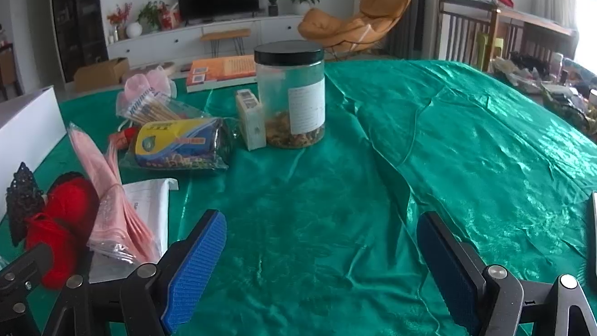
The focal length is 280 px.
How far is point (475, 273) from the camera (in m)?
0.071
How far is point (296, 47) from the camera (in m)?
0.240
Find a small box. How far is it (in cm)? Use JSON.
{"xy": [107, 74], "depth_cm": 241.9}
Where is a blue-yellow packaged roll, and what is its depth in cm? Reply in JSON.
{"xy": [198, 143], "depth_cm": 20.3}
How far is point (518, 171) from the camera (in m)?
0.230
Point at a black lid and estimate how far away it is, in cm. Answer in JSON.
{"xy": [286, 53], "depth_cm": 22.5}
